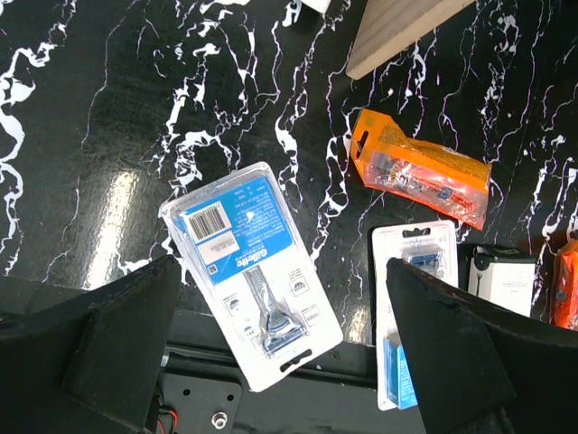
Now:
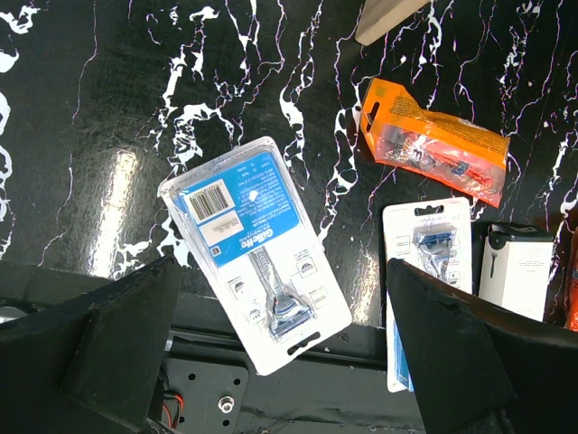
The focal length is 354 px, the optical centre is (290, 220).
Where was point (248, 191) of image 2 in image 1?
[244, 212]
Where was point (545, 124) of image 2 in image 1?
[525, 152]
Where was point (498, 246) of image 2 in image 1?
[482, 267]
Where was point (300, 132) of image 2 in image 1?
[294, 158]
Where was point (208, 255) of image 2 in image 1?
[205, 273]
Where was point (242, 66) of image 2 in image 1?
[240, 97]
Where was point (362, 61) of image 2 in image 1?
[352, 94]
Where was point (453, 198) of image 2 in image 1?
[439, 221]
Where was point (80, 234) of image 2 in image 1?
[84, 252]
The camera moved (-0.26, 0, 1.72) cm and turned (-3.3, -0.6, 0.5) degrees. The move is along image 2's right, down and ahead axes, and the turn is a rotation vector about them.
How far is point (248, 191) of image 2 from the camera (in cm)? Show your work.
Same point in image 1: (244, 212)
Lens distortion: small
Without the rotation = (244, 212) rotated by (3.3, 0.6, -0.5) degrees = (247, 192)
Parallax in x = 247 - 248 = -1 px, too small to triangulate
Depth by eye: about 28.7 cm
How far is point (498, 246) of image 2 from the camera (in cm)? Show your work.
Same point in image 1: (482, 267)
Lens distortion: small
Without the rotation = (482, 267) rotated by (3.3, 0.6, -0.5) degrees = (486, 245)
Parallax in x = 486 - 498 = -12 px
Pixels from centre = 486 - 290 = 196 px
Depth = (focal length * move right - pixels from centre * move ahead) / parallax = (354 * (-0.26) - 196 * 1.72) / (-12) = (-92.04 - 337.12) / (-12) = -429.16 / (-12) = 35.8 cm
